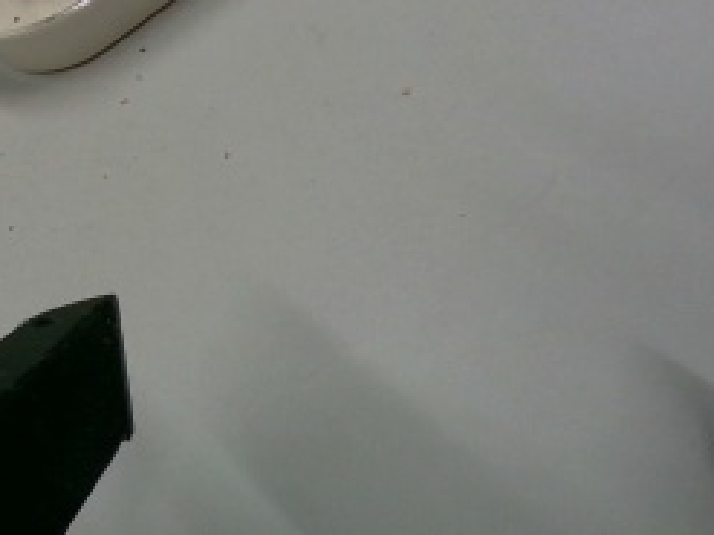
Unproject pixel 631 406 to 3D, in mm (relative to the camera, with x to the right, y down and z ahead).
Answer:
(46, 23, 105)

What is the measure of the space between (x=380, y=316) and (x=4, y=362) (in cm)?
6.9

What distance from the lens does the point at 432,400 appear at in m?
0.112

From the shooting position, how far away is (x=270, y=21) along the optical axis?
0.180 meters

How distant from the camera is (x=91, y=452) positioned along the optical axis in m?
0.079

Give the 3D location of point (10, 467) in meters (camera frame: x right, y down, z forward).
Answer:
(-0.036, 0.020, 0.065)

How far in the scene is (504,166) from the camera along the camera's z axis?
0.449 feet

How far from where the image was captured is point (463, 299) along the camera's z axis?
122 mm

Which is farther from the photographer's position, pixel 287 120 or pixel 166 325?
pixel 287 120

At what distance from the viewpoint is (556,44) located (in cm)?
15.4

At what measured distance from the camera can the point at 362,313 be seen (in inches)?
4.88

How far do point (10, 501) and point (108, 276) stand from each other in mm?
82

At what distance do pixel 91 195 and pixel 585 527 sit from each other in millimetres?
131

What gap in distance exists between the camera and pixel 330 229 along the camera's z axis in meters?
0.136

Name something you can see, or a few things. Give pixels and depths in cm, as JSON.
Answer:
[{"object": "tray", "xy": [65, 47], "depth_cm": 17.5}]

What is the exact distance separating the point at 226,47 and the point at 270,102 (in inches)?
1.13

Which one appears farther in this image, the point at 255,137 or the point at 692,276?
the point at 255,137
